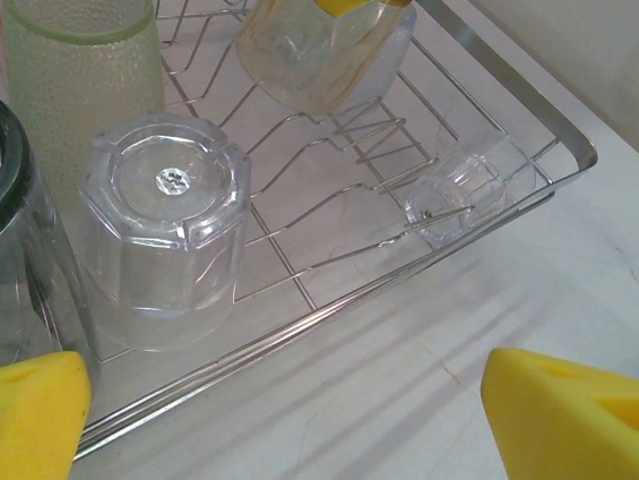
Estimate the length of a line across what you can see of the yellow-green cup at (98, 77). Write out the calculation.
Physical size: about 6.7 cm
Opposite edges: (9, 89), (162, 70)
Size in the image = sqrt((162 - 9)^2 + (89 - 70)^2) = 154 px
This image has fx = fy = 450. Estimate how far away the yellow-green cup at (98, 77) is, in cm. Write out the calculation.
Depth = focal length * physical size / size in the image = 450 * 6.7 / 154 = 19.6 cm
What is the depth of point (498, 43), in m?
0.58
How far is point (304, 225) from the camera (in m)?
0.32
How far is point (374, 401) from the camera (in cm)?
26.1
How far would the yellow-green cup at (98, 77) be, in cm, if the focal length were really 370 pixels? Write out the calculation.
Depth = focal length * physical size / size in the image = 370 * 6.7 / 154 = 16.1 cm
